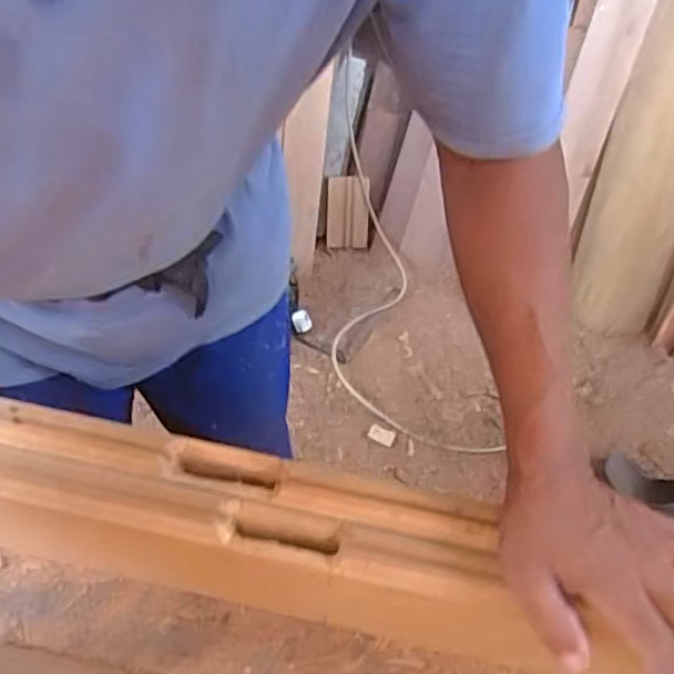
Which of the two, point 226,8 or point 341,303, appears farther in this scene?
point 341,303

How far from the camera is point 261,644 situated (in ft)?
1.664

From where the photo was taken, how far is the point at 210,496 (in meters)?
0.466

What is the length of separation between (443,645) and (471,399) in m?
0.969

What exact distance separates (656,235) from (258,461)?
1332 mm

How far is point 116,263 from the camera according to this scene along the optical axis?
453 mm

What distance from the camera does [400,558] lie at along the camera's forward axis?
449 mm

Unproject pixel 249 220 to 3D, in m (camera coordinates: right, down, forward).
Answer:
(-0.076, -0.103, 0.608)

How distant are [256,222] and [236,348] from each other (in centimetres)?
15.6

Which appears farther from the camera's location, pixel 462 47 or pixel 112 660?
pixel 112 660

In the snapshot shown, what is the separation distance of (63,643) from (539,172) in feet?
1.532

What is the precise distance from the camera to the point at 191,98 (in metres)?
0.328

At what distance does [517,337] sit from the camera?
445 millimetres

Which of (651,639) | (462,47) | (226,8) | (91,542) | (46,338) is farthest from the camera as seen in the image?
(46,338)

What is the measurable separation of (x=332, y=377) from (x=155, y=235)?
102.5 cm

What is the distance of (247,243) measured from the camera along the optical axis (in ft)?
2.054

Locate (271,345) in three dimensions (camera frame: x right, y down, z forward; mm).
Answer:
(-72, 9, 759)

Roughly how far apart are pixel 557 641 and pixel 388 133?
1.479 m

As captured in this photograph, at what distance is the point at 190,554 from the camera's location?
1.511 feet

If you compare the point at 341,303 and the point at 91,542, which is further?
the point at 341,303

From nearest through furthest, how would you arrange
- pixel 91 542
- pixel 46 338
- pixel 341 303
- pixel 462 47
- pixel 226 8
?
pixel 226 8 < pixel 462 47 < pixel 91 542 < pixel 46 338 < pixel 341 303

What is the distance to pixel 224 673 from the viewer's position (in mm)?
497

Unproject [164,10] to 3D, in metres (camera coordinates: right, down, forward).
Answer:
(-0.067, -0.128, 0.270)
